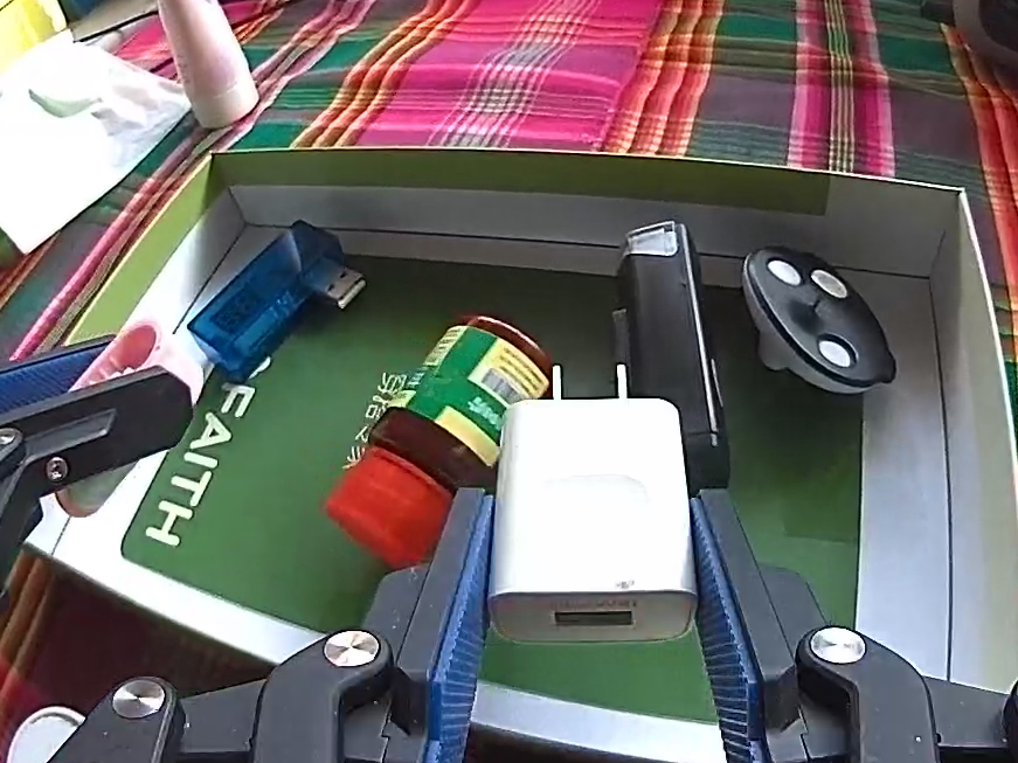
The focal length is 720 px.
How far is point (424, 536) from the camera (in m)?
0.140
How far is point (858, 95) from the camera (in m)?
0.267
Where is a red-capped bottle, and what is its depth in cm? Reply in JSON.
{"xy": [438, 441], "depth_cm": 14.4}
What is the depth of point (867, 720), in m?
0.064
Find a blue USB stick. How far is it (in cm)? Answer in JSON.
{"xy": [269, 293], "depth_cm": 20.2}
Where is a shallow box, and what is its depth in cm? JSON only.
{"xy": [970, 363], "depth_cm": 15.5}
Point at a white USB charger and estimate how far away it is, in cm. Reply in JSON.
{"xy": [593, 522], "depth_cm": 11.1}
